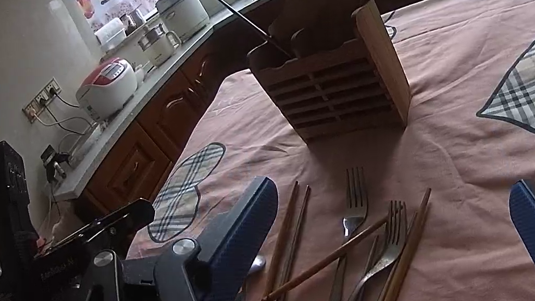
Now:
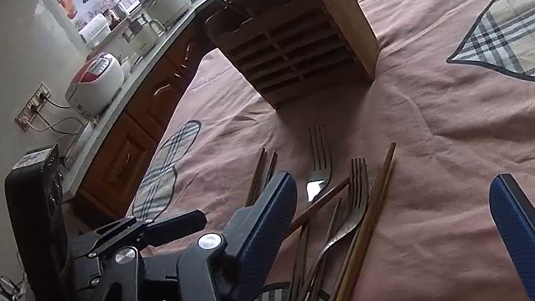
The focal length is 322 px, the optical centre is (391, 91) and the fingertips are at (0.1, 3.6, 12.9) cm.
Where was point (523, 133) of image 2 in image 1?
out of view
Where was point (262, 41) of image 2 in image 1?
[304, 81]
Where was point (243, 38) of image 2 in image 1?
[285, 76]
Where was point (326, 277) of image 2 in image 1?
out of view
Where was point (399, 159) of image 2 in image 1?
[433, 203]
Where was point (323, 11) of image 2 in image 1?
[368, 60]
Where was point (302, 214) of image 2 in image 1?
[340, 248]
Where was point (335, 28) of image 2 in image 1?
[377, 77]
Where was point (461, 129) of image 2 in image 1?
[490, 180]
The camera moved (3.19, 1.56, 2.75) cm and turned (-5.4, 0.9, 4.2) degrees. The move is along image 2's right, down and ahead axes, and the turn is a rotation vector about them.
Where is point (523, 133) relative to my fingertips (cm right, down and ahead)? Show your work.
In image 1: out of view, so can't triangulate
Depth ~ 20.7 cm
Right of the camera ~ 9.1 cm
Down from the camera ~ 2.9 cm
From the fingertips = (right, down, depth) - fingertips = (9.1, 2.9, 20.7) - (0.1, 3.6, 12.9) = (9.0, -0.7, 7.8) cm
If I closed now, would that point be between the fingertips? no
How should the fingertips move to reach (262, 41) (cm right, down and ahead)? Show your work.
In image 1: (304, 81)
Lens distortion: too large to triangulate
Depth ~ 31.1 cm
Right of the camera ~ -13.3 cm
Down from the camera ~ -5.2 cm
From the fingertips = (right, down, depth) - fingertips = (-13.3, -5.2, 31.1) - (0.1, 3.6, 12.9) = (-13.4, -8.8, 18.2) cm
If I closed now, would that point be between the fingertips? no
